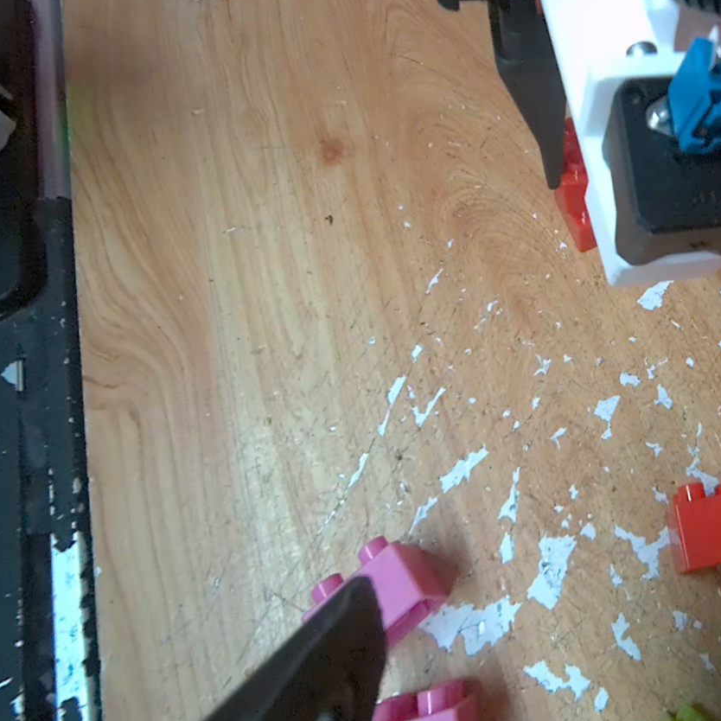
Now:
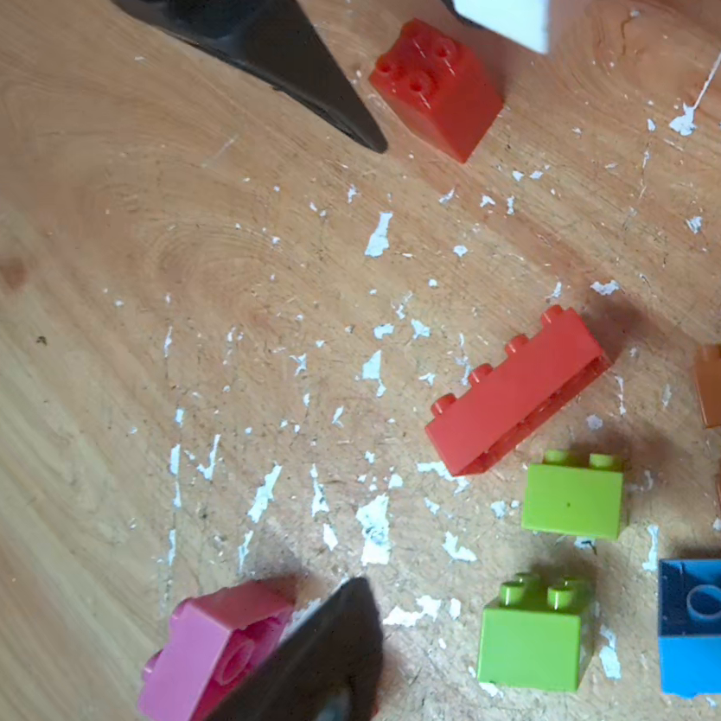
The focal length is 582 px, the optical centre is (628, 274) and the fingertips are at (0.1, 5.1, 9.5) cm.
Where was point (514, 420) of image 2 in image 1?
out of view
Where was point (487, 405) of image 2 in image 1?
out of view
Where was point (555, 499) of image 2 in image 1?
out of view
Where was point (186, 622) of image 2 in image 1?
[383, 564]
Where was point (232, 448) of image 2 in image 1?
[451, 409]
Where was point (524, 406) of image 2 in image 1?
out of view
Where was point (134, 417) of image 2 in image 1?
[377, 329]
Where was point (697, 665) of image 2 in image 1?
out of view
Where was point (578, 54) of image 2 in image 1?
out of view
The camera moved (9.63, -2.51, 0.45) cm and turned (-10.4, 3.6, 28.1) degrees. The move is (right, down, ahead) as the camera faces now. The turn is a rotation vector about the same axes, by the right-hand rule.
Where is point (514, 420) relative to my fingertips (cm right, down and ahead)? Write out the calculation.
Same point in image 1: out of view, so can't triangulate
Depth ≈ 19.7 cm
Right of the camera ≈ -3.8 cm
Down from the camera ≈ 4.6 cm
From the fingertips = (right, down, depth) - fingertips = (-3.8, 4.6, 19.7) - (0.1, 5.1, 9.5) = (-3.9, -0.5, 10.2) cm
Would the fingertips close on that exact spot? no
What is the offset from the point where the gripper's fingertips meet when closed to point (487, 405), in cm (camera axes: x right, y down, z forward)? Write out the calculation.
Same point in image 1: out of view, so can't triangulate
Depth ≈ 20.0 cm
Right of the camera ≈ -4.9 cm
Down from the camera ≈ 4.2 cm
From the fingertips = (right, down, depth) - fingertips = (-4.9, 4.2, 20.0) - (0.1, 5.1, 9.5) = (-5.0, -0.9, 10.5) cm
Would the fingertips close on that exact spot? no
